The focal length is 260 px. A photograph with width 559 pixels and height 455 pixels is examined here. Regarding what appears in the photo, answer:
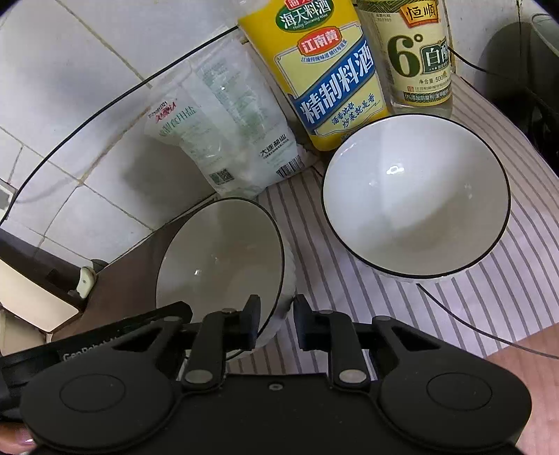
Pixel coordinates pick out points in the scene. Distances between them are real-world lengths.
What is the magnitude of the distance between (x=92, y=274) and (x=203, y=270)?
0.300 metres

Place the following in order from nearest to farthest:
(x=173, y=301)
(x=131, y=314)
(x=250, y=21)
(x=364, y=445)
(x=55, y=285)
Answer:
(x=364, y=445), (x=250, y=21), (x=173, y=301), (x=131, y=314), (x=55, y=285)

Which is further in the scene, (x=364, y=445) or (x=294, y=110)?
(x=294, y=110)

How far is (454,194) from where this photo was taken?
0.154 metres

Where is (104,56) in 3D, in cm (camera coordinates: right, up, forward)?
(-14.8, 16.0, 14.3)

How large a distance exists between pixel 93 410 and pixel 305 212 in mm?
216

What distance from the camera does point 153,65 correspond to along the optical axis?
0.554ft

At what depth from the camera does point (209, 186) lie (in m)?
0.305

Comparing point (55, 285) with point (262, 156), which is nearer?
point (262, 156)

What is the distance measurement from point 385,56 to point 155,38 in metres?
0.190

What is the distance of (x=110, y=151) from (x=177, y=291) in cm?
17.7

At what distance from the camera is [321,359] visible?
174 mm

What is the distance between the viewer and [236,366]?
201mm

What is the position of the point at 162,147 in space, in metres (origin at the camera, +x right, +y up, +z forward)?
(-0.119, 0.101, 0.244)

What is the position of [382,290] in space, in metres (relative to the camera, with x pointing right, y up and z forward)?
(0.078, -0.035, 0.174)

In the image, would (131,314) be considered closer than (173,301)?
No

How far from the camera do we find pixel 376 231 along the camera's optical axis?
7.08 inches

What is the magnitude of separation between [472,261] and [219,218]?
16.2 centimetres

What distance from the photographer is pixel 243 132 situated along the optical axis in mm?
210

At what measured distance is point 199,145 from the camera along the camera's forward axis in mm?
209

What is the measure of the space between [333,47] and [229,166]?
0.133 m

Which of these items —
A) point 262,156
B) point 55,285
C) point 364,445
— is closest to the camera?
point 364,445

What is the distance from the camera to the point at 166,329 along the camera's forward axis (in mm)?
80
